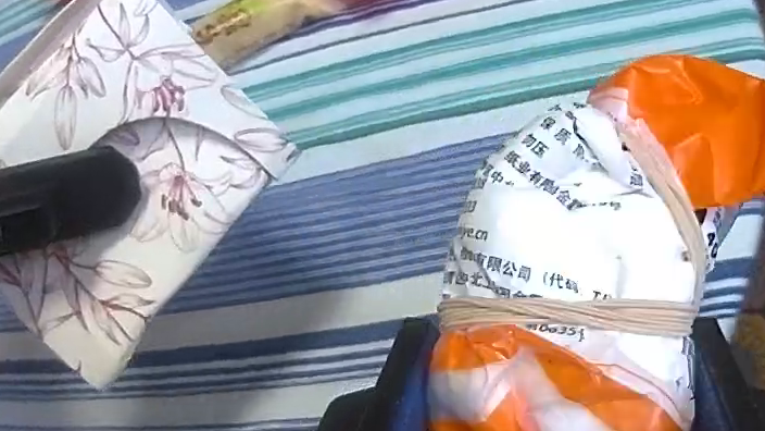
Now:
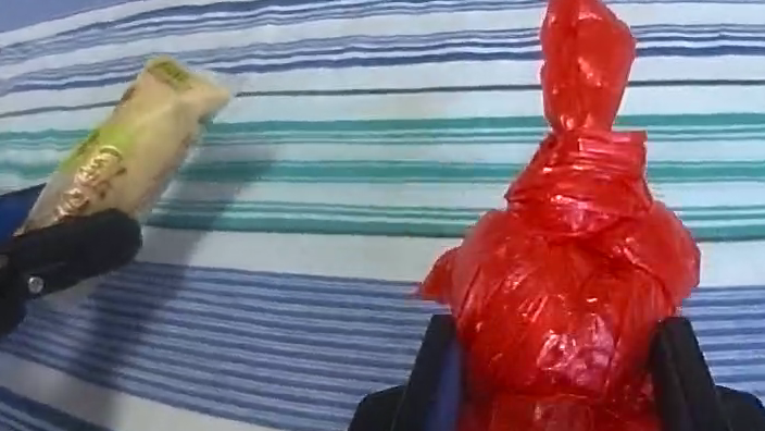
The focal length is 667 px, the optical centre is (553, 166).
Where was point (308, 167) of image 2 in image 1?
hidden
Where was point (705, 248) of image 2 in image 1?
[333, 145]
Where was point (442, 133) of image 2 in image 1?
hidden
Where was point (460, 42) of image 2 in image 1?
hidden
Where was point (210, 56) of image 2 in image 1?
hidden
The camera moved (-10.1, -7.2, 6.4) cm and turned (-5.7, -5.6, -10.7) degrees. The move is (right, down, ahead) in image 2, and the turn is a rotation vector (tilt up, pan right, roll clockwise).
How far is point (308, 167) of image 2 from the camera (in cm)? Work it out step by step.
Same point in image 1: hidden, so can't triangulate
Depth: about 22.9 cm
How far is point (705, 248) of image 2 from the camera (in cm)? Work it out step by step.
Same point in image 1: (333, 145)
Lens distortion: too large to triangulate
Depth: about 19.6 cm
